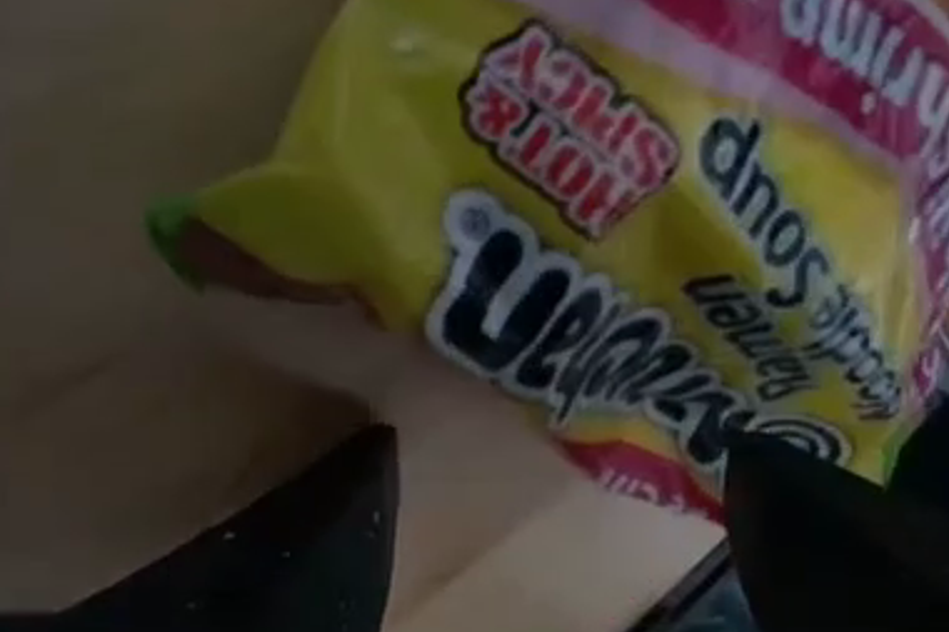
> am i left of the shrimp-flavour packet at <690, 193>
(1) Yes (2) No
(1) Yes
